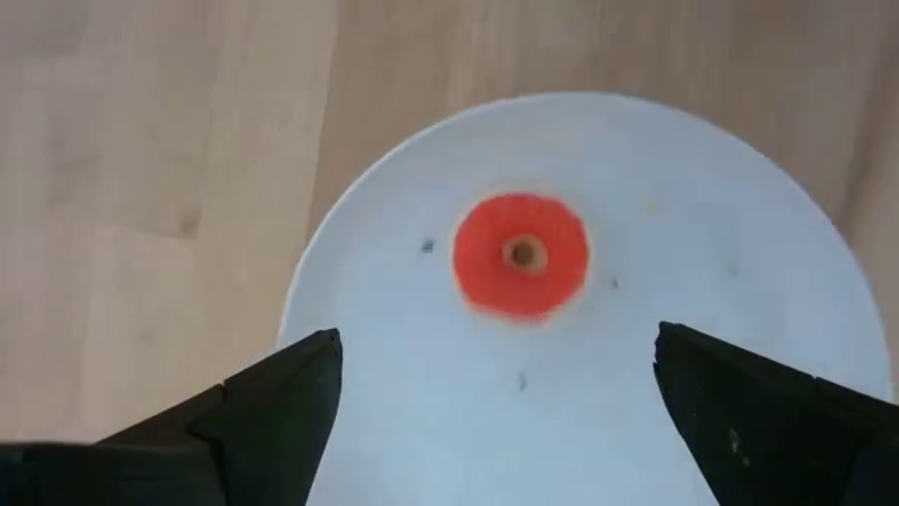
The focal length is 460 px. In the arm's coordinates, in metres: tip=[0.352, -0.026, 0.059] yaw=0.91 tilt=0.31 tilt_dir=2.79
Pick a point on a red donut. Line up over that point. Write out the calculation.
Red donut: pixel (523, 253)
Spot straight below the gripper: (496, 306)
Offset right in the image ≈ 0.009 m
Offset up in the image ≈ 0.017 m
Image right, in the arm's axes = (cos(yaw), sin(yaw)) = (cos(0.91), sin(0.91)) = (0.614, 0.790)
Image up, in the arm's axes = (-sin(yaw), cos(yaw)) = (-0.790, 0.614)
Move = offset right * image right + offset up * image up = 0.009 * (0.614, 0.790) + 0.017 * (-0.790, 0.614) = (-0.008, 0.018) m
Target = tip + move = (0.352, -0.026) + (-0.008, 0.018) = (0.344, -0.008) m
Length of the move = sqrt((-0.008)^2 + 0.018^2) = 0.01970 m
Already lined up (within 0.02 m)? 0.01970 < 0.02, so yes
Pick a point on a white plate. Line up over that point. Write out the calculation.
White plate: pixel (420, 394)
Spot straight below the gripper: (496, 306)
Offset right in the image ≈ -0.030 m
Offset up in the image ≈ -0.038 m
Image right, in the arm's axes = (cos(yaw), sin(yaw)) = (cos(0.91), sin(0.91)) = (0.614, 0.790)
Image up, in the arm's axes = (-sin(yaw), cos(yaw)) = (-0.790, 0.614)
Move = offset right * image right + offset up * image up = -0.030 * (0.614, 0.790) + (-0.038) * (-0.790, 0.614) = (0.012, -0.047) m
Target = tip + move = (0.352, -0.026) + (0.012, -0.047) = (0.364, -0.073) m
Length of the move = sqrt(0.012^2 + (-0.047)^2) = 0.049 m
Already lined up (within 0.02 m)? 0.049 >= 0.02, so no
